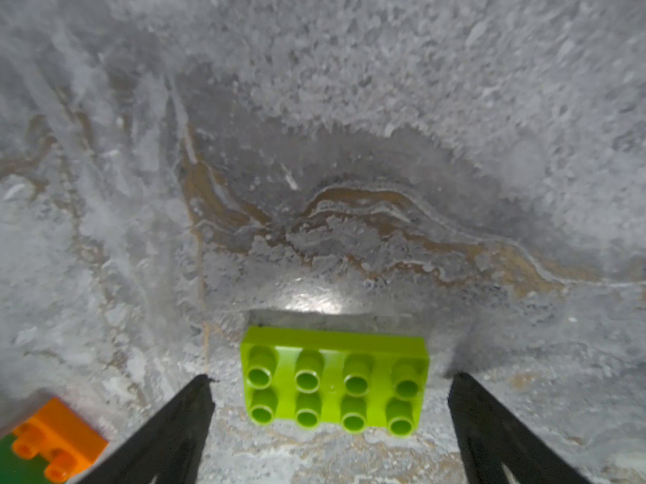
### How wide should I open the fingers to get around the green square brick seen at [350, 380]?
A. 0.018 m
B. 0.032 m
B

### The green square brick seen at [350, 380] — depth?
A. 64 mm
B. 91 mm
B

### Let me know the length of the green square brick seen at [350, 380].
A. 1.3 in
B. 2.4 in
B

